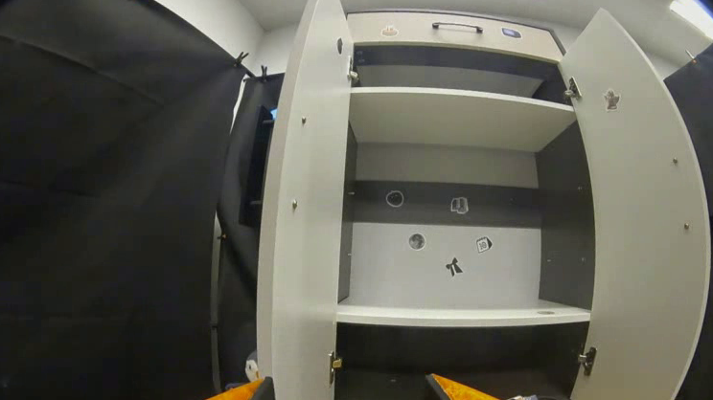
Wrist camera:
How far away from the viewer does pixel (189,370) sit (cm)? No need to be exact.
Close to 70 centimeters.
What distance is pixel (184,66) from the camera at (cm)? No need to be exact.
I'd say 78 centimeters.
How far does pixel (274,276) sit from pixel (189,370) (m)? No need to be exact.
It's about 0.82 meters.
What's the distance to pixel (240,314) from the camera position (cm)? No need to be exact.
86 centimeters from the camera.
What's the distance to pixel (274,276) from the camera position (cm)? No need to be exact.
I'd estimate 24 centimeters.
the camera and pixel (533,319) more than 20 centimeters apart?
yes
